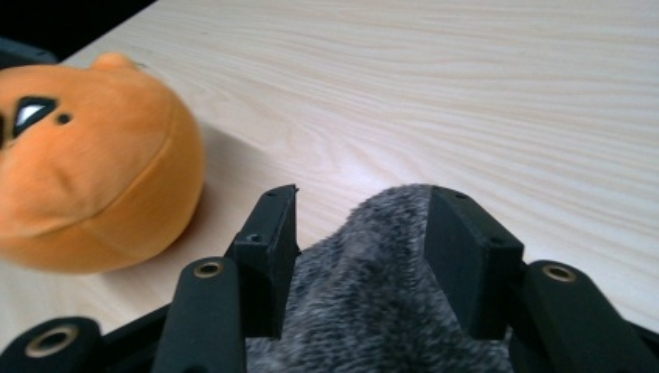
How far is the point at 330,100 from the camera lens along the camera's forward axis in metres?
0.275

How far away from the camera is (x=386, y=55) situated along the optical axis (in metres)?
0.294

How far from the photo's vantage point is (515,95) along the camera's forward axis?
8.84 inches

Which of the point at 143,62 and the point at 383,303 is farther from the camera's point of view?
the point at 143,62

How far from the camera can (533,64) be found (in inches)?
9.35

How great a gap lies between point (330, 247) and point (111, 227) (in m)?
0.110

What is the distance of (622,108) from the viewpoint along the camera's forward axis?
19.6 cm

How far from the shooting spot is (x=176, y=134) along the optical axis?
188 millimetres

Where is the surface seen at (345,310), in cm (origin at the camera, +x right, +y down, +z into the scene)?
(0.6, 4.3, 11.6)

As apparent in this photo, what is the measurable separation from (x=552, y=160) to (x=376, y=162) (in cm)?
9.9

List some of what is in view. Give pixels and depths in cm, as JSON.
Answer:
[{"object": "plush", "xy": [84, 177], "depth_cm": 15.6}]

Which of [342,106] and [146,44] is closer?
[342,106]

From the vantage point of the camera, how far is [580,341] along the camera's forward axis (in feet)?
0.159

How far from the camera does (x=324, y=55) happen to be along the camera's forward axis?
32.1 centimetres

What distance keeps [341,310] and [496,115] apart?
0.170 metres

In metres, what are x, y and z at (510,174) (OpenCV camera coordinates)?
(0.102, -0.006, 0.189)

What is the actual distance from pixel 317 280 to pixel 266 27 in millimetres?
339

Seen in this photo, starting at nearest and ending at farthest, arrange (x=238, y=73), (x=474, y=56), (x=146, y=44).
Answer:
(x=474, y=56) < (x=238, y=73) < (x=146, y=44)
